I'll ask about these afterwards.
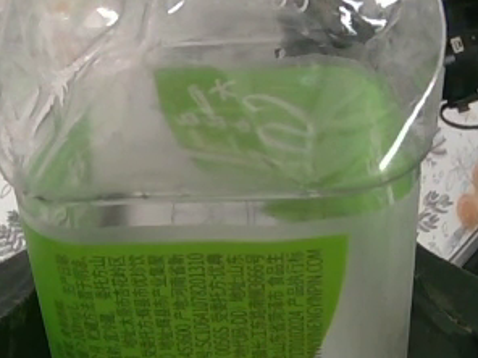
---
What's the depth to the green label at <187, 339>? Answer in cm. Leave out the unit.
7.7
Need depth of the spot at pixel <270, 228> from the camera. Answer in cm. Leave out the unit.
7.2
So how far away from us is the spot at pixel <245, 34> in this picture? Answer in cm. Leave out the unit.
7.1
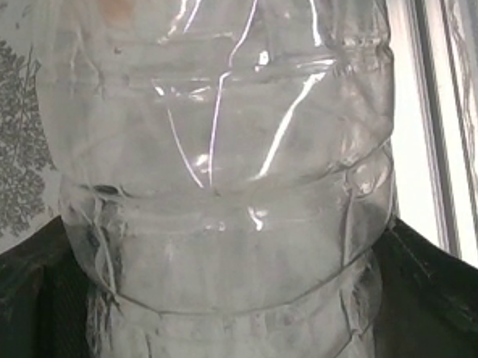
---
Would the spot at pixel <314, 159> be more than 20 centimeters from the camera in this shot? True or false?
False.
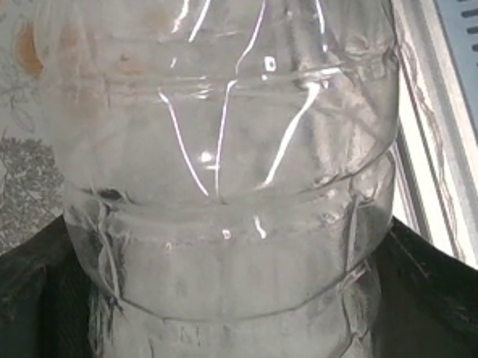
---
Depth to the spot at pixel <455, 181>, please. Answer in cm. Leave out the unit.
35.5
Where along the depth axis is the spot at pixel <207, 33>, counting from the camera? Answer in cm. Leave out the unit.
8.7
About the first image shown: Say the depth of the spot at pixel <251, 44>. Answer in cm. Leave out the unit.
7.1
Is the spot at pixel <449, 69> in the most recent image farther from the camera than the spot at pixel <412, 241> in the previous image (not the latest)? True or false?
True.
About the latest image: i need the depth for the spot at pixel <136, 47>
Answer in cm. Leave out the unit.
8.9
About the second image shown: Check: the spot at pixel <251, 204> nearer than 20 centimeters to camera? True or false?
True.
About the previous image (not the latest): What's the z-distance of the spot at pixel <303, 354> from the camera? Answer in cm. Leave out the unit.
10.3
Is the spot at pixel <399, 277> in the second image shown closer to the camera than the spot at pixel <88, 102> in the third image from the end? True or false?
False.
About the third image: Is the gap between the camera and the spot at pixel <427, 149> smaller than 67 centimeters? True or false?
True.
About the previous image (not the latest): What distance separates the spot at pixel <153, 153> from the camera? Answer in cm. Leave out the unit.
9.2
